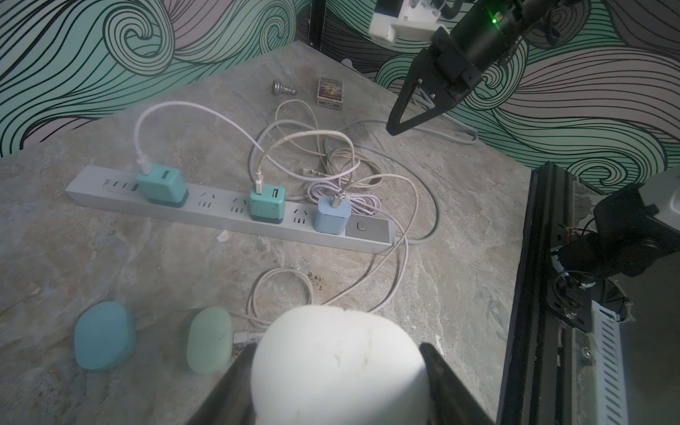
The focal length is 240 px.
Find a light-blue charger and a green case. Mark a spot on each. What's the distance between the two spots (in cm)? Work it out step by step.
Light-blue charger: pixel (333, 216), depth: about 29.8 cm
Green case: pixel (209, 338), depth: about 24.4 cm
Difference across the image: about 17.1 cm
Depth difference = 29.8 - 24.4 = 5.4 cm
Straight-line distance = sqrt(difference across the image^2 + depth difference^2) = sqrt(17.1^2 + 5.4^2) = 17.9 cm
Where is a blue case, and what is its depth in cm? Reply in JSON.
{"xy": [103, 338], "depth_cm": 22.8}
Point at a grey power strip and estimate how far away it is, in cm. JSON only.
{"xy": [228, 216], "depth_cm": 31.5}
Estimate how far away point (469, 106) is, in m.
0.617
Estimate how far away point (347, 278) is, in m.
0.332
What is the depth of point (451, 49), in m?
0.233
